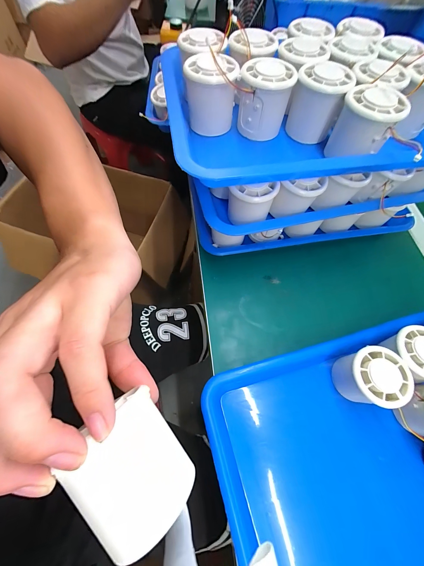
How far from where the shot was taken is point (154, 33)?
1328mm

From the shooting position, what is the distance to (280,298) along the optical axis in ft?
1.085

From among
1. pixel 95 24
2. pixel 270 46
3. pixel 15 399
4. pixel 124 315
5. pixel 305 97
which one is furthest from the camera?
pixel 95 24

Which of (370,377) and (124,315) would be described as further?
(370,377)

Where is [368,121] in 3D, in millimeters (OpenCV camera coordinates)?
(146, -152, 216)

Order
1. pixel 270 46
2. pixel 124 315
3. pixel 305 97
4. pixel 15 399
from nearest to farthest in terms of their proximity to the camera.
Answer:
pixel 15 399
pixel 124 315
pixel 305 97
pixel 270 46

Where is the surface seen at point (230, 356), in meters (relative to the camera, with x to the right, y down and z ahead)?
(0.024, 0.092, 0.290)

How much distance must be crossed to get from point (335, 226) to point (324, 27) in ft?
0.824

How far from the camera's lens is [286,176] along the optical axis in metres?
0.237

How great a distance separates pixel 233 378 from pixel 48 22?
87.2 cm

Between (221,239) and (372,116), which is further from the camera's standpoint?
(221,239)

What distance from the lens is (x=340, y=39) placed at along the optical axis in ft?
0.913

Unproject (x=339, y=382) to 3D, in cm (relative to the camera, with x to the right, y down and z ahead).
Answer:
(14.5, 11.2, 26.2)

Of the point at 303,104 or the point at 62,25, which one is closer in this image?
the point at 303,104

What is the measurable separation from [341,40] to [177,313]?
1.603 ft

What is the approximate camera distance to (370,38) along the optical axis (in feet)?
0.942

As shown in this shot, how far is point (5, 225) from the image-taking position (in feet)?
2.345

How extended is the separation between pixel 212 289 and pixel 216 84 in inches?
8.99

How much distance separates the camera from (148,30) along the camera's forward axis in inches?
52.97

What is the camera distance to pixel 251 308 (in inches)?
12.60

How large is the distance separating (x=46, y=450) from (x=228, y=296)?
0.258 metres

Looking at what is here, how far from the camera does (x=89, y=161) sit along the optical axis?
213mm

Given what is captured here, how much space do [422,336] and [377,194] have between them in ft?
0.579
